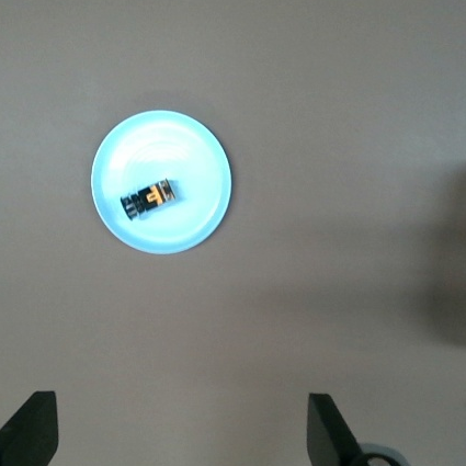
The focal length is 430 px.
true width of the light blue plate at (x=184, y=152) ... 0.186 metres
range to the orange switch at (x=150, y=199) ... 0.542 metres
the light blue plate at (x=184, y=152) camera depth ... 0.559 metres
